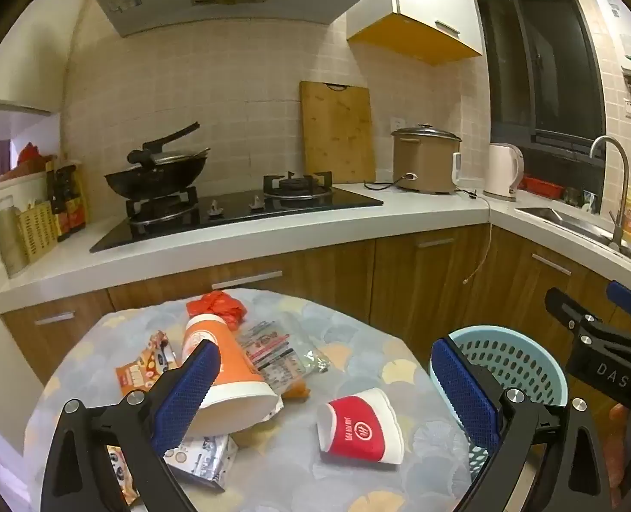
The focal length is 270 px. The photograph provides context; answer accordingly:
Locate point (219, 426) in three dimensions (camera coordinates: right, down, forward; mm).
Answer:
(-84, 144, 180)

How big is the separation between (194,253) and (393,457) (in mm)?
430

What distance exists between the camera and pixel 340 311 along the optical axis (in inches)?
24.87

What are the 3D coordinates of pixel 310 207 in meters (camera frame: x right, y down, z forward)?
(-0.011, -0.110, 0.594)

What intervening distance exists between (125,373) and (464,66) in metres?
1.639

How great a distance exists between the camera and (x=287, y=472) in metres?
0.185

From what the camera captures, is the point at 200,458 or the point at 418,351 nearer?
the point at 200,458

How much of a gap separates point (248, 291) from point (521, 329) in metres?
0.817

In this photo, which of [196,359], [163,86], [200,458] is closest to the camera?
[196,359]

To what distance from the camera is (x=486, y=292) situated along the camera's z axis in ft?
2.527

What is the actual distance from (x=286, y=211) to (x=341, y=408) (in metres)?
0.440

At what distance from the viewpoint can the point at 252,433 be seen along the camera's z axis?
0.224 m

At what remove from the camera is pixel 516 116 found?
3.136 feet

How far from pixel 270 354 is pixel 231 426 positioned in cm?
8.9

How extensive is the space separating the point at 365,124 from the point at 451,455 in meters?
1.148

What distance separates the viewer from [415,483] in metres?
0.163

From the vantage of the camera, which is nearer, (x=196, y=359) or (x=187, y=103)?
(x=196, y=359)

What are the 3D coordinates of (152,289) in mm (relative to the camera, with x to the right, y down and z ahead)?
(-315, 62, 439)

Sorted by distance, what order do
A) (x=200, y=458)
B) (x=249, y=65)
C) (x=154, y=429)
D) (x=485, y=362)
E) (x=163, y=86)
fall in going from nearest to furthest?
(x=154, y=429)
(x=200, y=458)
(x=485, y=362)
(x=163, y=86)
(x=249, y=65)

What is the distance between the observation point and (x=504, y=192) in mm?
863

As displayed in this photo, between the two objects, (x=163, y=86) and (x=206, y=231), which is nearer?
(x=206, y=231)

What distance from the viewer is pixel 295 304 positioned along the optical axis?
0.441 meters

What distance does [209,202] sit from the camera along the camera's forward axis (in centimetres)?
73.9
